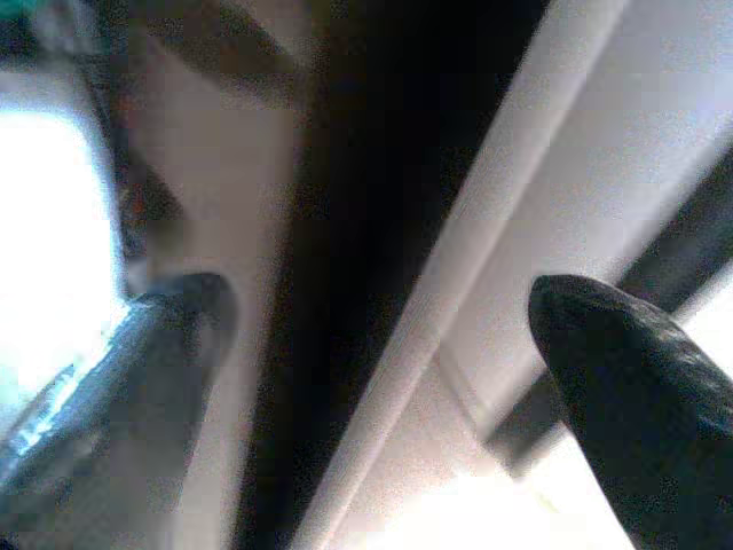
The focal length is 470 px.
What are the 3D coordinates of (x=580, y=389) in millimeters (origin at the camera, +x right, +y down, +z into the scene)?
(38, 21, 82)

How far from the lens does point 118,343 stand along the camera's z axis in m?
0.063

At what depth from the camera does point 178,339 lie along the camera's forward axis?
0.237ft

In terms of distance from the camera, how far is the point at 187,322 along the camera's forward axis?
0.075m

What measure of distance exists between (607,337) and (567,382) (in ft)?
0.053

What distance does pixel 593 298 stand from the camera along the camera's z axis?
0.080m

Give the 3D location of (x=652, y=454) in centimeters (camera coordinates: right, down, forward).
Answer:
(4.1, 2.6, 6.6)

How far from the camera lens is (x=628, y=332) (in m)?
0.070

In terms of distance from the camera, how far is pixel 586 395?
0.261 feet

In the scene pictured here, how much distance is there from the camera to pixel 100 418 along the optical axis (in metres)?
0.056

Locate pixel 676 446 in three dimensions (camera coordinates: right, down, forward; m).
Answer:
(0.041, 0.023, 0.061)

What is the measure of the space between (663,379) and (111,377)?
74mm

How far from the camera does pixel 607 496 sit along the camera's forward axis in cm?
7.8

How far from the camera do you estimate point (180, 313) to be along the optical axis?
0.074 meters
